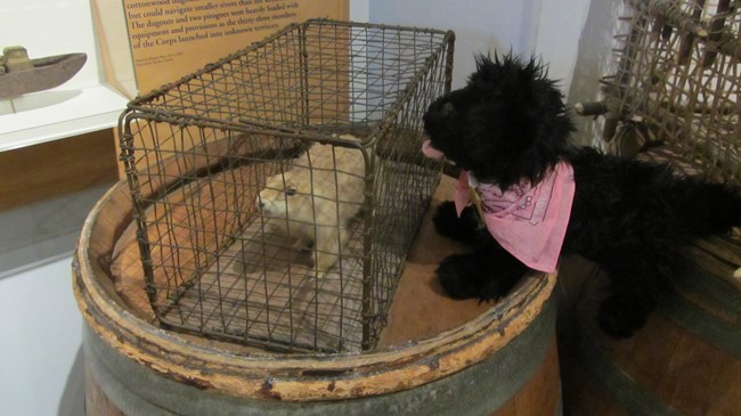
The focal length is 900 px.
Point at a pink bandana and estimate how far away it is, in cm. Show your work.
Position in the image: (526, 214)
Edge pixels: (456, 190), (566, 228)
Apparent size = √((566 − 456)² + (228 − 190)²) = 116 px
True size ≈ 14.9 cm
Distance from the camera = focal length × true size / apparent size = 900 × 14.9 / 116 = 115.6 cm
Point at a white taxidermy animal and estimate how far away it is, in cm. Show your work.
Position in the image: (317, 200)
Edge pixels: (300, 249), (342, 135)
Apparent size = √((342 − 300)² + (249 − 135)²) = 121 px
True size ≈ 17.1 cm
Distance from the camera = focal length × true size / apparent size = 900 × 17.1 / 121 = 127.2 cm
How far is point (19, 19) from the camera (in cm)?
133.5
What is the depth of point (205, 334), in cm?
118.1
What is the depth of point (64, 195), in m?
1.498
